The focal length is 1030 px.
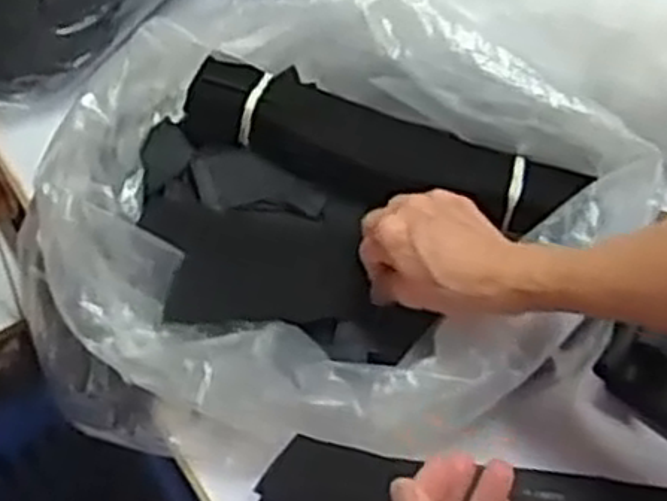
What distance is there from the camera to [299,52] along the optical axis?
753 millimetres

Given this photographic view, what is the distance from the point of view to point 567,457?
66.3 cm

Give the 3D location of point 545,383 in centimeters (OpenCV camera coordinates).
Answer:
(13.8, 8.7, 68.1)

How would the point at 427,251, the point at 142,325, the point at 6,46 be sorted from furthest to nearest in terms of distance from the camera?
the point at 6,46 → the point at 142,325 → the point at 427,251

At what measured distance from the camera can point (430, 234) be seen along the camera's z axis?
24.53 inches

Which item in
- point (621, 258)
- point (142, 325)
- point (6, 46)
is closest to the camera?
point (621, 258)

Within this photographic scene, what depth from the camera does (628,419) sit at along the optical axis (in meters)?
0.680

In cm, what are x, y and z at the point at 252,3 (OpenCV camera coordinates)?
(-5.7, -17.5, 72.9)

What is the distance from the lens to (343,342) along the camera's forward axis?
0.697m

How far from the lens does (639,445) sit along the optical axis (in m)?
0.669

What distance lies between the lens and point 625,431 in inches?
26.59

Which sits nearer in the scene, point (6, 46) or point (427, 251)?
point (427, 251)

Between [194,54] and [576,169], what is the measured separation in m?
0.285

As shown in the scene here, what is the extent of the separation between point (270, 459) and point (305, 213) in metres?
0.182

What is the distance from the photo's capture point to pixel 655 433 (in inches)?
26.39

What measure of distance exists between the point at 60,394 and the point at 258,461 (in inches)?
6.03

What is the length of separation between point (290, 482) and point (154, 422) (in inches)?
4.27

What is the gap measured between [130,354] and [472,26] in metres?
0.318

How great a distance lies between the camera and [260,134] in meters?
0.739

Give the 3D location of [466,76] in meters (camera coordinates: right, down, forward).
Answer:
(0.090, -0.118, 0.702)

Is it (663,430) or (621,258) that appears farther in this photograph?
(663,430)

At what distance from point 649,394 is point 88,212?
0.382m
